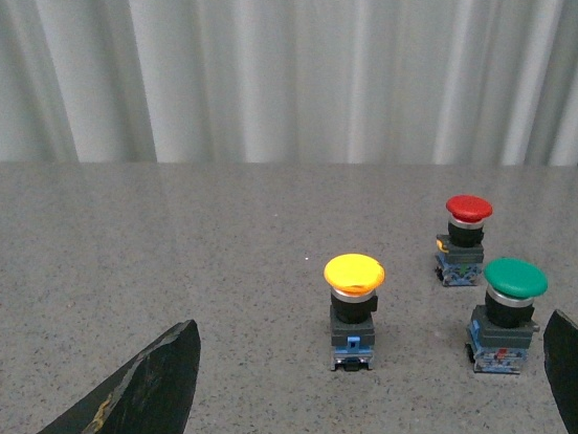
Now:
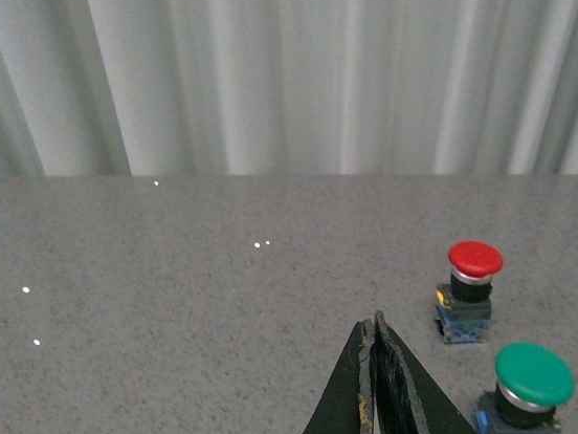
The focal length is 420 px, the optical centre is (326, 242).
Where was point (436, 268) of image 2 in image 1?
[436, 234]
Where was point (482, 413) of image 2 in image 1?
[474, 321]
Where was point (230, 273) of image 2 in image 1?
[253, 235]
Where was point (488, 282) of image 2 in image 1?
[480, 228]
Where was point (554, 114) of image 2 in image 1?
[543, 109]
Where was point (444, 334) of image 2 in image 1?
[443, 279]
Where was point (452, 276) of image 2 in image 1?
[449, 224]
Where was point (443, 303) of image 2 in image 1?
[442, 248]
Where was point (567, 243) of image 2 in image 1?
[553, 217]
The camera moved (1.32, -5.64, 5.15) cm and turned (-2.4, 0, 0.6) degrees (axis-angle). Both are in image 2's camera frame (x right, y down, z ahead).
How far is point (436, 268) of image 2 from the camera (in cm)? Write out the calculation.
In image 1: (436, 234)
Lens distortion: small
With the camera's turn undone = (436, 234) rotated by (2.4, 0, -0.6) degrees = (436, 215)
Disparity in y = 215 - 268 = -53 px
Pixels from centre = 215 - 242 = -27 px
Depth = (focal length * move down - pixels from centre * move ahead) / disparity = (420 * (-5.64) - (-27) * 5.15) / (-53) = (-2368.8 - (-139.05)) / (-53) = -2229.75 / (-53) = 42.1 cm
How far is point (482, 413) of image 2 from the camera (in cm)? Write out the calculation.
In image 1: (474, 321)
Lens distortion: small
With the camera's turn undone = (474, 321) rotated by (2.4, 0, -0.6) degrees = (474, 301)
Disparity in y = 301 - 413 = -112 px
Pixels from centre = 301 - 242 = 59 px
Depth = (focal length * move down - pixels from centre * move ahead) / disparity = (420 * (-5.64) - 59 * 5.15) / (-112) = (-2368.8 - 303.85) / (-112) = -2672.65 / (-112) = 23.9 cm
